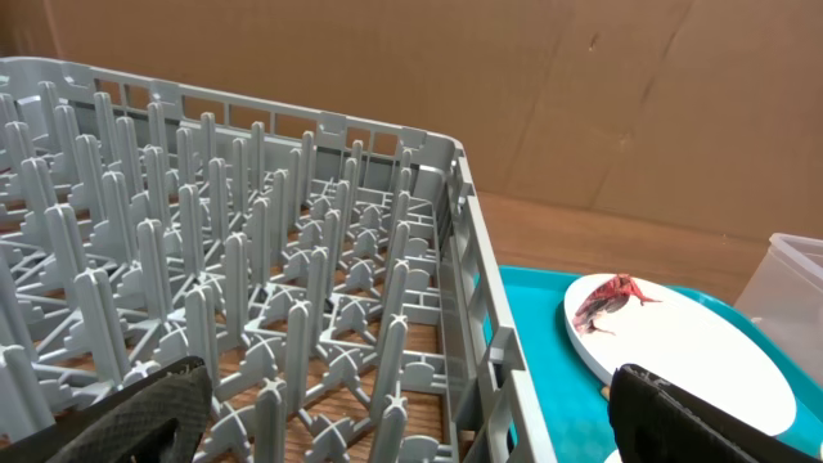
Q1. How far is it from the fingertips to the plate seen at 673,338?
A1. approx. 39.2 cm

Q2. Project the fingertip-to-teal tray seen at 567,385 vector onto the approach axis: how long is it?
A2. approx. 17.0 cm

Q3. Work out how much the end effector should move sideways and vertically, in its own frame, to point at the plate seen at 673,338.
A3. right 24.6 cm; down 19.0 cm

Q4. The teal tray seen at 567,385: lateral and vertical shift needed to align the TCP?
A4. right 12.1 cm; down 17.8 cm

